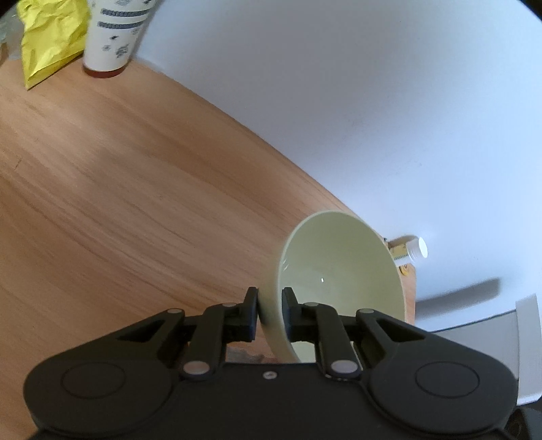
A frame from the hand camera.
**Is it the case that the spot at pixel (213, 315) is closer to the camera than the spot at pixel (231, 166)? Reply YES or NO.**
YES

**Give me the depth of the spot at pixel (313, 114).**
0.291 m

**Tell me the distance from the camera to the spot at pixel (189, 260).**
0.227 m

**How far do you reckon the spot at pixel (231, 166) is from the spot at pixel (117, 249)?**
0.165 m

